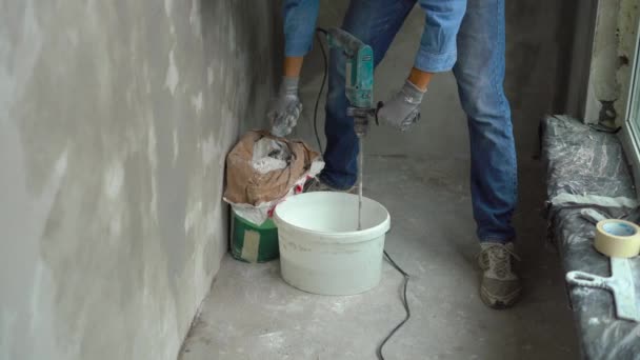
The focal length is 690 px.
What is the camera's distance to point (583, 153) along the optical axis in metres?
2.19

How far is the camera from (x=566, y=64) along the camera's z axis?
2826 millimetres

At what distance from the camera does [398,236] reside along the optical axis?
244 cm

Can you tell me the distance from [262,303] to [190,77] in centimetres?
71

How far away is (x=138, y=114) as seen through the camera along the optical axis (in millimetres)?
1427

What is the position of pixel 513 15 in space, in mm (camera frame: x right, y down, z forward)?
(780, -665, 2783)

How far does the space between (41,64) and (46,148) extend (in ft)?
0.41

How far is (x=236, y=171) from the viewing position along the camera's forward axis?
216 cm

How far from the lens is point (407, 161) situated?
304 centimetres

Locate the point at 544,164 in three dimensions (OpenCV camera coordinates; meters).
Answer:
(0.74, -0.05, 2.26)

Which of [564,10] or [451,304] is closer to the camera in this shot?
[451,304]

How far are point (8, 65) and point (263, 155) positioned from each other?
1.39 m

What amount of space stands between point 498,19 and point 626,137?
62 centimetres

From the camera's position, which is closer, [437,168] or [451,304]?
[451,304]

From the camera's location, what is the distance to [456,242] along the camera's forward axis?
239cm

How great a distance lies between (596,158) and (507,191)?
0.97ft

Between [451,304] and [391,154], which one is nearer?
[451,304]

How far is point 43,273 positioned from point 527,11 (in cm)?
229

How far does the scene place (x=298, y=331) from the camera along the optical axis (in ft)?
6.31

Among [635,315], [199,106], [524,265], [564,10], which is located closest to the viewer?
[635,315]

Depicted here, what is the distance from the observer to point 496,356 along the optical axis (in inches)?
71.7

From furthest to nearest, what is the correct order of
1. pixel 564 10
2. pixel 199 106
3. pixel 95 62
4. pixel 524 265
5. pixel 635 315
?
1. pixel 564 10
2. pixel 524 265
3. pixel 199 106
4. pixel 635 315
5. pixel 95 62

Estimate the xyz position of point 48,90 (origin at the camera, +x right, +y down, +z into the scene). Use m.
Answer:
(-0.41, -0.14, 1.04)
